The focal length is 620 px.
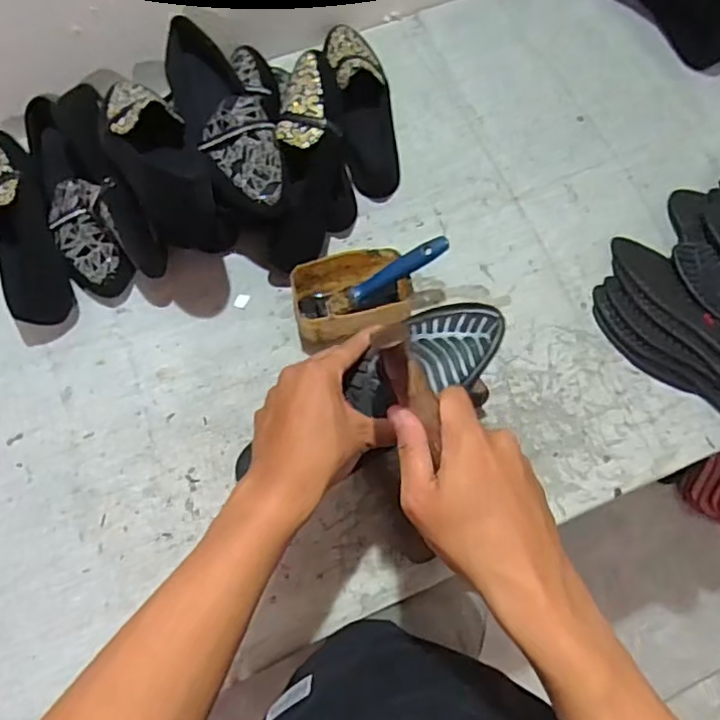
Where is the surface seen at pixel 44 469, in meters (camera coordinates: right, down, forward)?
(-0.322, 0.112, 0.631)

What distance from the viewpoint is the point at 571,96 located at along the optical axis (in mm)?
813

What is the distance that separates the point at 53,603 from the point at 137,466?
0.146 m

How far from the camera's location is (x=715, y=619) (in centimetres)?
128.5

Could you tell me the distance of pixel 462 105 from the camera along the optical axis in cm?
80.4

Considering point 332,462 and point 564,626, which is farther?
point 332,462

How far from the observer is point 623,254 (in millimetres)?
725

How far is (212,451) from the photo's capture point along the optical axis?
0.644 metres

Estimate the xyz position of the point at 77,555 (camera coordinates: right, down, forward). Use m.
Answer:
(-0.277, 0.192, 0.605)

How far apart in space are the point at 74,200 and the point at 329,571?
1.564 feet

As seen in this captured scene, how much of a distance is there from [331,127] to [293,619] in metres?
0.515

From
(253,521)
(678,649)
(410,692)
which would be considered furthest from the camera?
(678,649)

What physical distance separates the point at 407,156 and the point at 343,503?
1.422 ft

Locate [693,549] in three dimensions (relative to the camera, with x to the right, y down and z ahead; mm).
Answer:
(710, 404, 1313)

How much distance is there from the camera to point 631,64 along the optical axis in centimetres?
82.9

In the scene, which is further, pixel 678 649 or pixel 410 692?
pixel 678 649

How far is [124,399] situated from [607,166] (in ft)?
2.104

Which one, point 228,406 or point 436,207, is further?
point 436,207

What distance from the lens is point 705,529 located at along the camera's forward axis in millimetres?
1319

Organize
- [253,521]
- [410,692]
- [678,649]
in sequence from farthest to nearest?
1. [678,649]
2. [410,692]
3. [253,521]

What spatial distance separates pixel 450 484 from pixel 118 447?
1.340 ft

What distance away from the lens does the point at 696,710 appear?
1222mm

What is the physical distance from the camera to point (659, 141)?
0.783 meters
